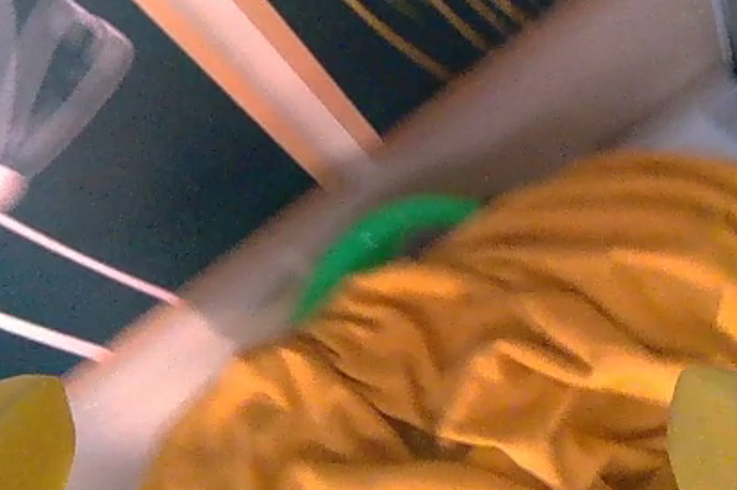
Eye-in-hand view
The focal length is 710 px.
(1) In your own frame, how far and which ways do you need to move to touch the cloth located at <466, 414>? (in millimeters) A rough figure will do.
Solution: 40 mm right, 131 mm down and 121 mm forward
